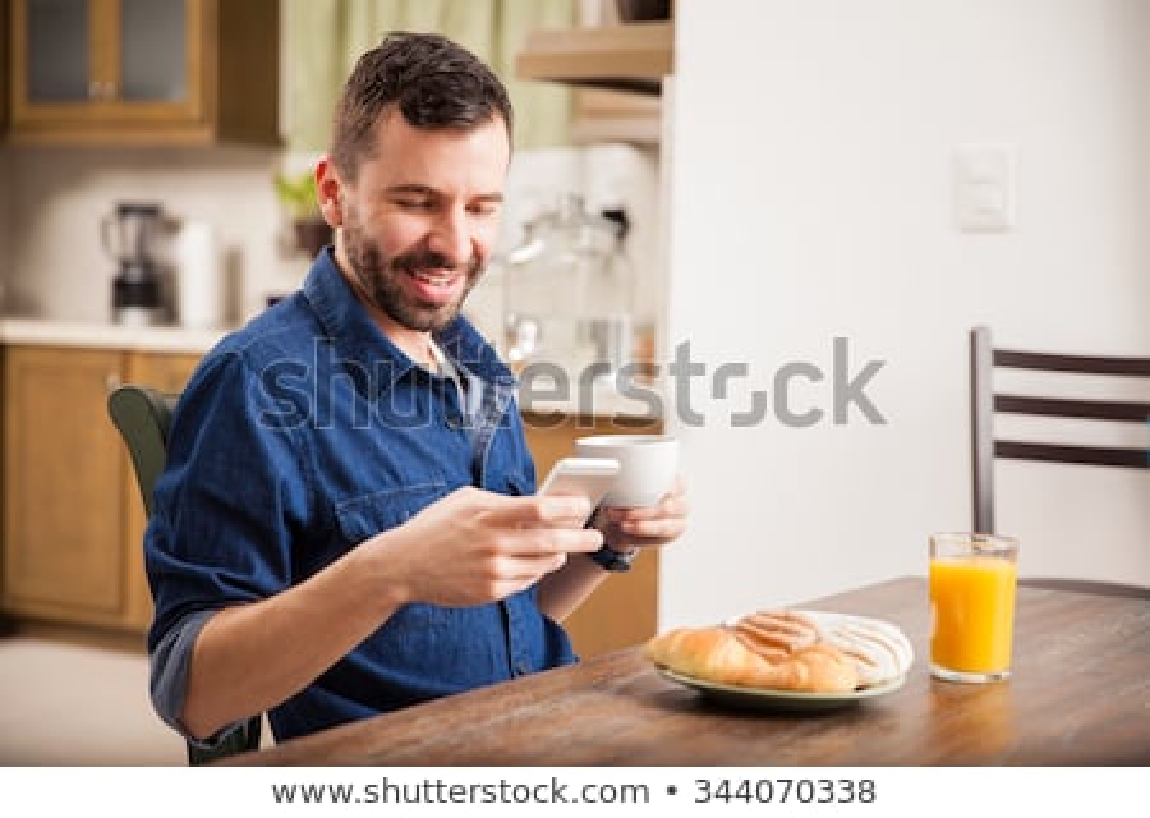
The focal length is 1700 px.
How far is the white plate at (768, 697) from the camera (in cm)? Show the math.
Opposite edges: (664, 678), (902, 686)
Real size ≈ 15.9 cm
Size in the image = √((902 - 664)² + (686 - 678)²) = 238 px
Distance = focal length · real size / size in the image = 1700 · 15.9 / 238 = 113.6 cm
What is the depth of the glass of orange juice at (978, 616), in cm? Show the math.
Opposite edges: (973, 533), (970, 682)
Real size ≈ 11.2 cm
Size in the image = √((973 - 970)² + (682 - 533)²) = 149 px
Distance = focal length · real size / size in the image = 1700 · 11.2 / 149 = 127.8 cm
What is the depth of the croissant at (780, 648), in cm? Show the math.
Opposite edges: (647, 653), (913, 653)
Real size ≈ 18.5 cm
Size in the image = 913 - 647 = 266 px
Distance = focal length · real size / size in the image = 1700 · 18.5 / 266 = 118.2 cm
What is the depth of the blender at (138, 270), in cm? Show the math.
Opposite edges: (131, 202), (135, 324)
Real size ≈ 34.1 cm
Size in the image = √((135 - 131)² + (324 - 202)²) = 122 px
Distance = focal length · real size / size in the image = 1700 · 34.1 / 122 = 475.2 cm
